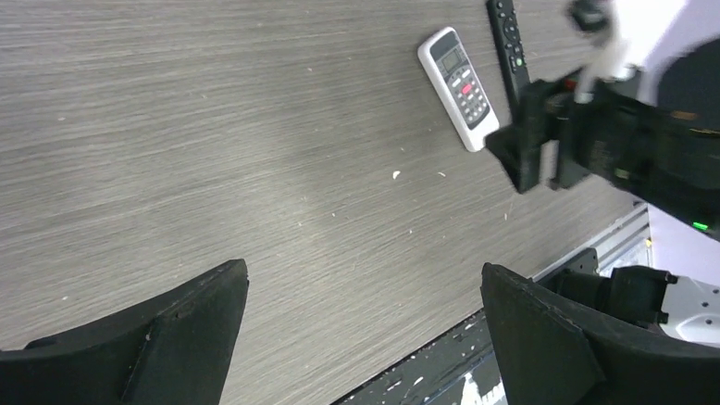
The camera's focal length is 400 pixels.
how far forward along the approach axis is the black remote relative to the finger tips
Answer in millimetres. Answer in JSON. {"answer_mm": 407}
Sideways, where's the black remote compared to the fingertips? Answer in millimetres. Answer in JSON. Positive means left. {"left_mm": -163}
